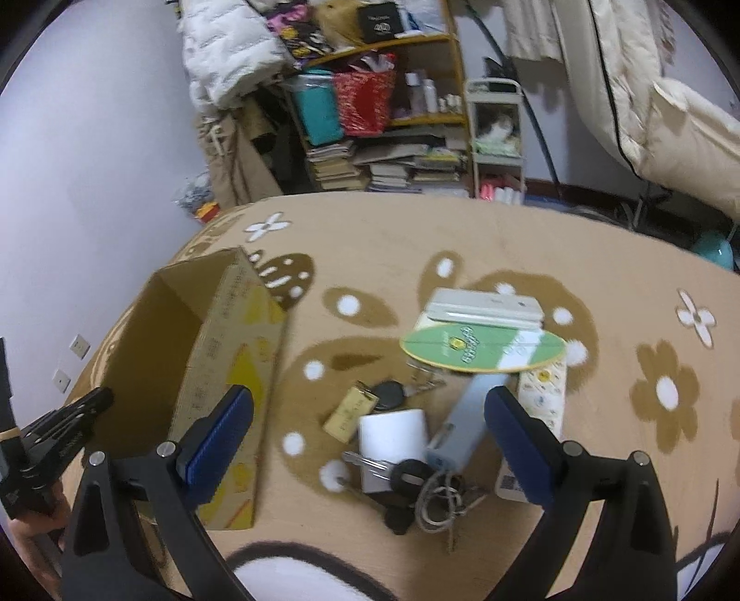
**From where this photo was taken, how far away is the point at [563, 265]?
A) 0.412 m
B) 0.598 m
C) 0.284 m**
C

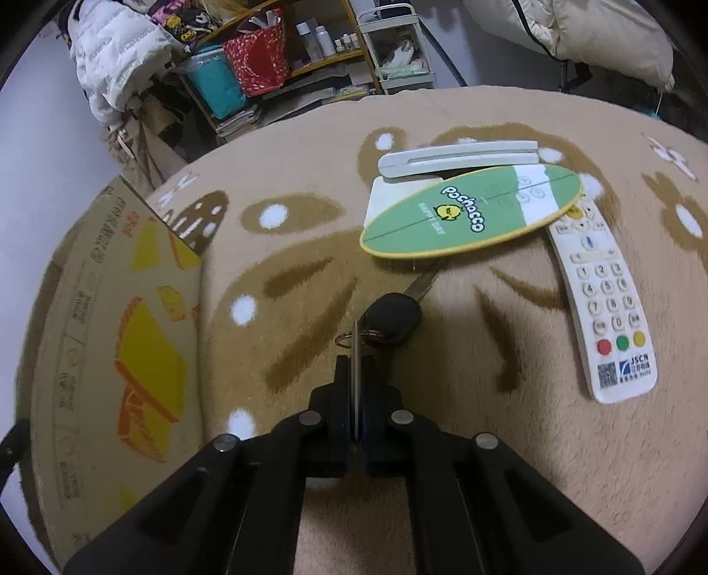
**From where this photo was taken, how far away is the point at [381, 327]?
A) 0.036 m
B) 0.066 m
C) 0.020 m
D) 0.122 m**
D

